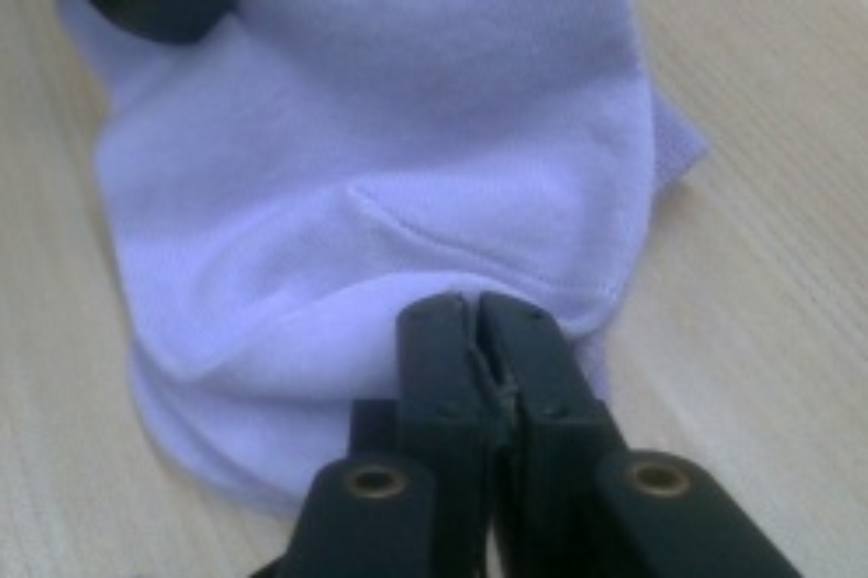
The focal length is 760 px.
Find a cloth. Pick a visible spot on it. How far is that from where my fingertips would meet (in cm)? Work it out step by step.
Where the fingertips would meet: pixel (457, 363), depth ≈ 11.2 cm
Cloth: pixel (407, 141), depth ≈ 10.1 cm
Forward = object depth - fingertip depth = 10.1 - 11.2 = -1.1 cm
Right of the fingertips ≈ -0.7 cm
Down from the fingertips ≈ -3.0 cm
Distance = √(forward² + right² + down²) = √((-1.1)² + (-0.7)² + (-3.0)²) = 3.3 cm
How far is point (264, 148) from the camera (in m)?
0.107
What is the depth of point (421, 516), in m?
0.062
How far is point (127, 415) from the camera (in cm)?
12.7
